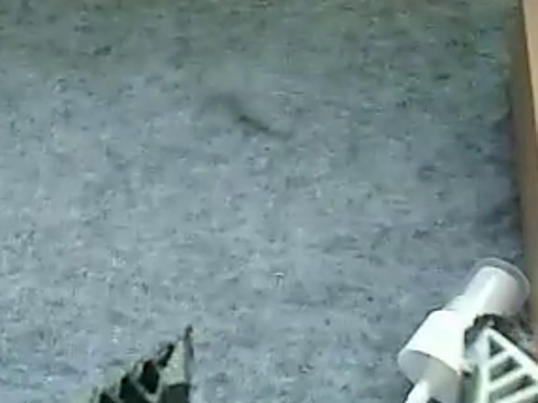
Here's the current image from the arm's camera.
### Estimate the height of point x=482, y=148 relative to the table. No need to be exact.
About 0 cm

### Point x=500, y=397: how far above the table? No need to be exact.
About 13 cm

